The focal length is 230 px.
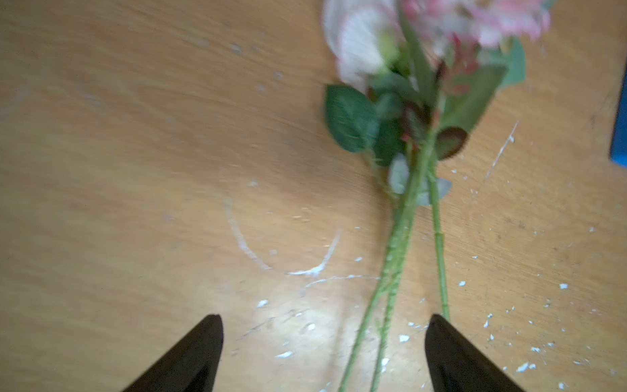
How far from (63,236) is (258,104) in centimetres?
17.9

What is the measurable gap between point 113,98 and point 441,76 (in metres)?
0.23

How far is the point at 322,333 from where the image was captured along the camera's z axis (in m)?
0.20

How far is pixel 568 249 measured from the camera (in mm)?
210

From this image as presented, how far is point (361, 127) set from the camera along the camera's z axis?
16.5 cm

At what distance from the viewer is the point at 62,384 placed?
0.600ft

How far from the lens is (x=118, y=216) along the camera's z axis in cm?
18.1

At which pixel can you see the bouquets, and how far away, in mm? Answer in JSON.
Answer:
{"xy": [407, 98], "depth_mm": 162}

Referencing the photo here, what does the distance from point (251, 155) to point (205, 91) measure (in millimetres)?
59

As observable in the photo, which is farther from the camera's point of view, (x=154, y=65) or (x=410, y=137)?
(x=154, y=65)

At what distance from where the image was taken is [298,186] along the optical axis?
19.0cm

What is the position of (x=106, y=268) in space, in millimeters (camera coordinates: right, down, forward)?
(-163, 53, 182)

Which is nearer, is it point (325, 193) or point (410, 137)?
point (410, 137)

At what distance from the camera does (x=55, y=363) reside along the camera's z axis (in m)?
0.18

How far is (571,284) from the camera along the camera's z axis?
211 millimetres

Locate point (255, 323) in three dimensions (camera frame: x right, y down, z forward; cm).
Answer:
(-4.9, 10.1, 19.2)

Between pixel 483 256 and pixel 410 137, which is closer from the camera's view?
pixel 410 137

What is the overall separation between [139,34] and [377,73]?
18.4 cm
